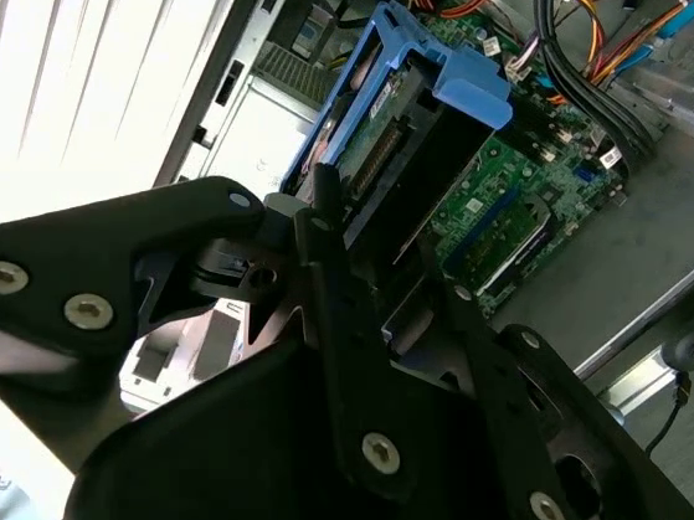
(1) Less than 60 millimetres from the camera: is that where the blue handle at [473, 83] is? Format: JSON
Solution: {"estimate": false}
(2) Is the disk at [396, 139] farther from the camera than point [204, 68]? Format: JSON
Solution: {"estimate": false}
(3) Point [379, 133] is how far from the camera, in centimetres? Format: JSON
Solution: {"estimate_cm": 13.6}
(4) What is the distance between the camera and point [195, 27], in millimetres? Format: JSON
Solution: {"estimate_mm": 402}
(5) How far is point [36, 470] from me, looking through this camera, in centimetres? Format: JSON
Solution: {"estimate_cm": 6.4}
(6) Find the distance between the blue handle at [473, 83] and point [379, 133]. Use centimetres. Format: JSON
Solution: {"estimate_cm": 3.0}
